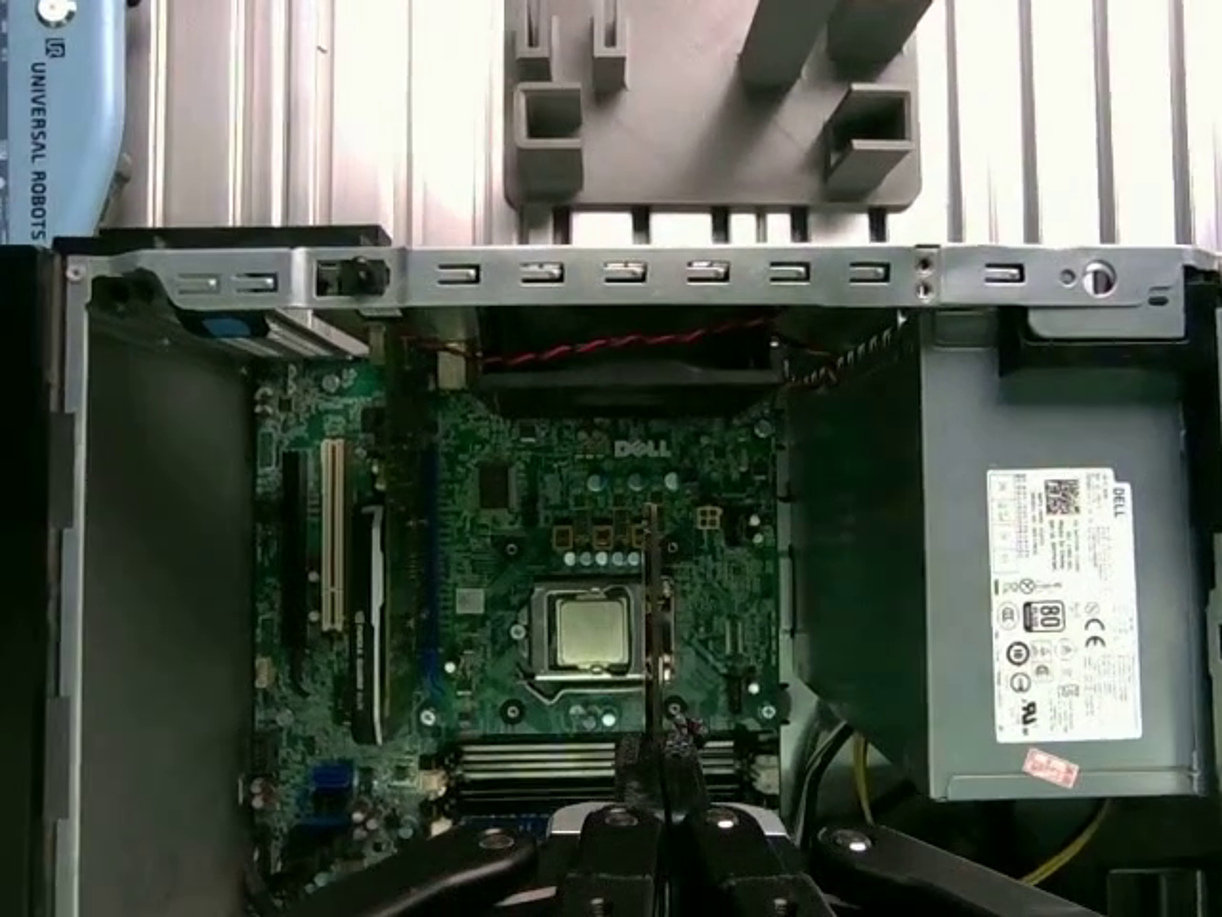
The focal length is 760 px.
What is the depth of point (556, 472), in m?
0.357
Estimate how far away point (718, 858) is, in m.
0.101
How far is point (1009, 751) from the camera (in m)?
0.214
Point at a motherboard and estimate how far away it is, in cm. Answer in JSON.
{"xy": [451, 545], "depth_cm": 35.5}
